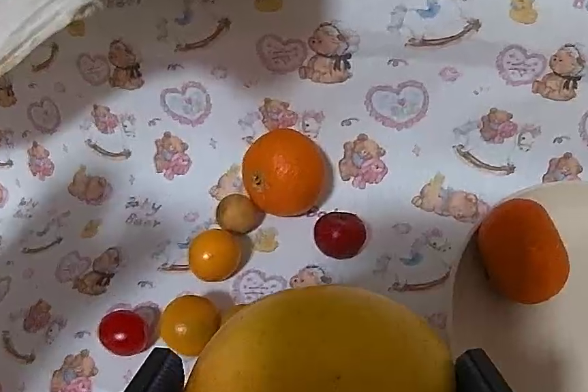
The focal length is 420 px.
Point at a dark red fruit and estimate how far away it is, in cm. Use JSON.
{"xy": [341, 233], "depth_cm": 21.5}
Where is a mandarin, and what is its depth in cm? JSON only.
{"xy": [524, 252], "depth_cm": 16.7}
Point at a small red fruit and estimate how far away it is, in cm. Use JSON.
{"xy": [124, 330], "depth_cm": 18.8}
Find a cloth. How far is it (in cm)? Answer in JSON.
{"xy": [388, 68], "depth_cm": 21.3}
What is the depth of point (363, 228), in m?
0.220
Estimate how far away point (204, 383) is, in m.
0.094
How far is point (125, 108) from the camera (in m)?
0.257
